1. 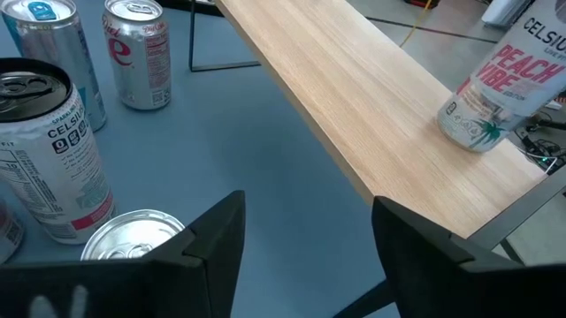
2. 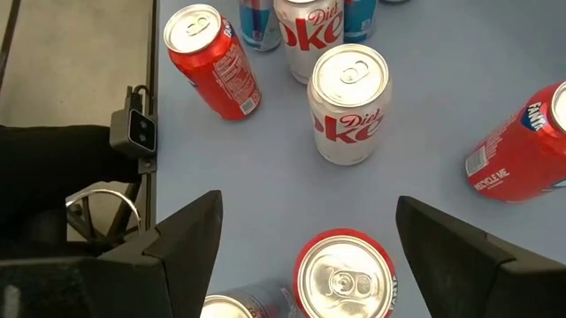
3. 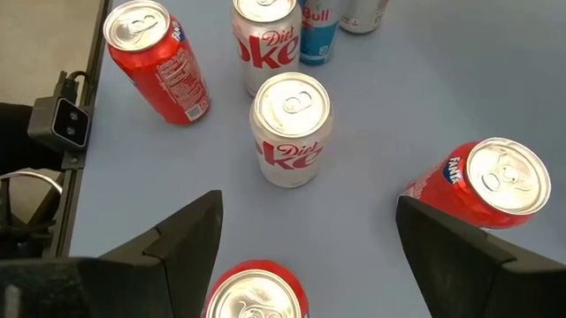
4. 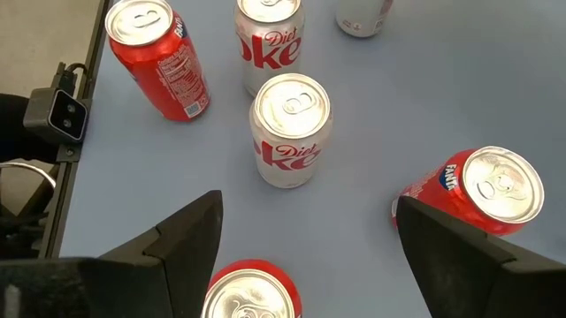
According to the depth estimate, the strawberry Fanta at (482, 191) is 190 mm from the camera.
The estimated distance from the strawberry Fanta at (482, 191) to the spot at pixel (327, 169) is 156 mm.
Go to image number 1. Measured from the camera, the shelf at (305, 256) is 307 mm away.
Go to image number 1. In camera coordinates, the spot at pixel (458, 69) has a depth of 2860 mm.
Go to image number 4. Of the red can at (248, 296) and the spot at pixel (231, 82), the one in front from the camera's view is the red can at (248, 296).
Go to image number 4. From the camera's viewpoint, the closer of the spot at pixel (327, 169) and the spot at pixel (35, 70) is the spot at pixel (327, 169).
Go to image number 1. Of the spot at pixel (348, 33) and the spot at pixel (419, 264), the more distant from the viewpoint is the spot at pixel (348, 33).
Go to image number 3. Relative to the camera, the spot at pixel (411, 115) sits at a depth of 342 mm.
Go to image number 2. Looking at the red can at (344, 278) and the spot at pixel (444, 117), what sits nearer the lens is the red can at (344, 278).
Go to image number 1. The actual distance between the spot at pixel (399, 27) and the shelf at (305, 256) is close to 3572 mm.
